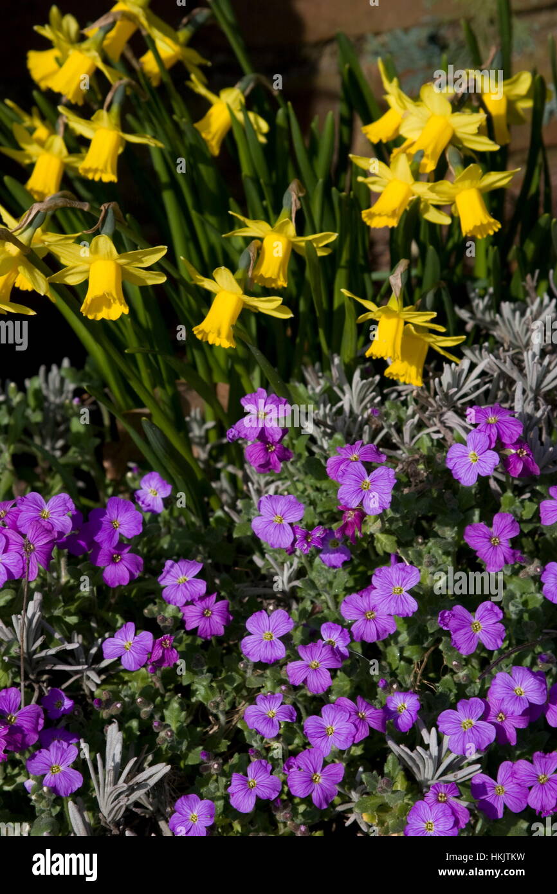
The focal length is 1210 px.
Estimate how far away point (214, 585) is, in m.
0.476
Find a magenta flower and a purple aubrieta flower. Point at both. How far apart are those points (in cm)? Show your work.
Magenta flower: at (314, 777), depth ≈ 41.3 cm
Purple aubrieta flower: at (474, 628), depth ≈ 42.0 cm
Gap across the image ≈ 7.5 cm
Depth gap = 42.0 - 41.3 = 0.7 cm
Straight-line distance = √(gap across the image² + depth gap²) = √(7.5² + 0.7²) = 7.5 cm
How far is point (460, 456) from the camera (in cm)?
43.2
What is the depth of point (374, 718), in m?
0.414
